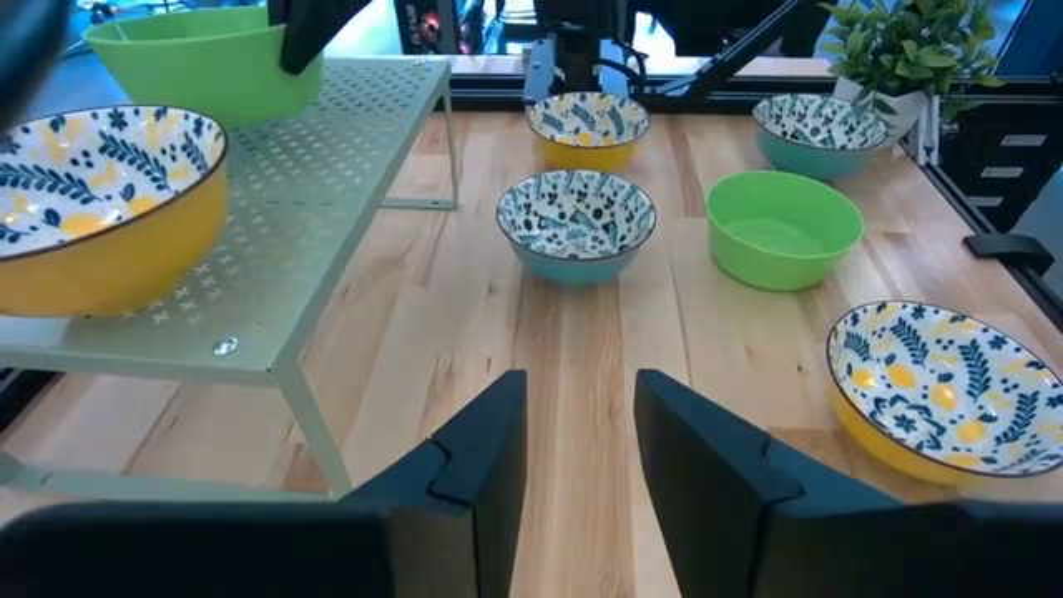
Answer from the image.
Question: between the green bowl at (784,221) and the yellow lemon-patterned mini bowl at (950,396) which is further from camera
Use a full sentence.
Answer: Of the pair the green bowl at (784,221) and the yellow lemon-patterned mini bowl at (950,396), the one farther out is the green bowl.

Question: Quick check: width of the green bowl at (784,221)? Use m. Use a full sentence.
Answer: Edge to edge, the green bowl at (784,221) spans 0.113 meters.

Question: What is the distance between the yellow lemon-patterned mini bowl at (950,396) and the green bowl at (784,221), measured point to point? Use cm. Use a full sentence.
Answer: From the yellow lemon-patterned mini bowl at (950,396) to the green bowl at (784,221) it is 19.4 centimeters.

